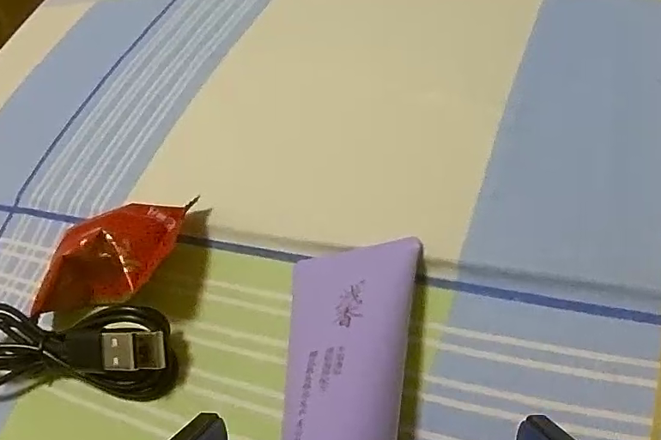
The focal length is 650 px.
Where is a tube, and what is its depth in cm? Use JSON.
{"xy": [352, 300], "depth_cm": 18.5}
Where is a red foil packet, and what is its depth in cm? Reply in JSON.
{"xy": [108, 254], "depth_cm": 21.4}
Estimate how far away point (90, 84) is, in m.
0.322
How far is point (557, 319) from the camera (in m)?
0.191
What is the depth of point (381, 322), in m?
0.178
